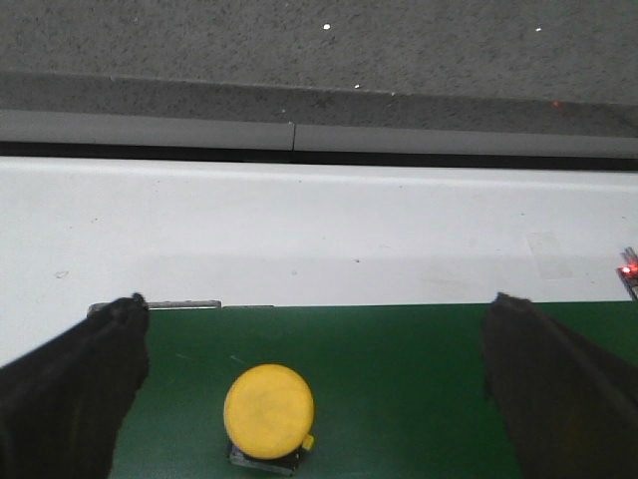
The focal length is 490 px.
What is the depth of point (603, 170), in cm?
50.3
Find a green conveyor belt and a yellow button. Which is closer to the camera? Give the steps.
Green conveyor belt: pixel (393, 373), depth ≈ 29.3 cm
Yellow button: pixel (269, 406), depth ≈ 21.9 cm
Comparison: 21.9 < 29.3
Closer: yellow button
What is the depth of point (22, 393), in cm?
6.4
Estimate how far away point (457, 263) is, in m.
0.42
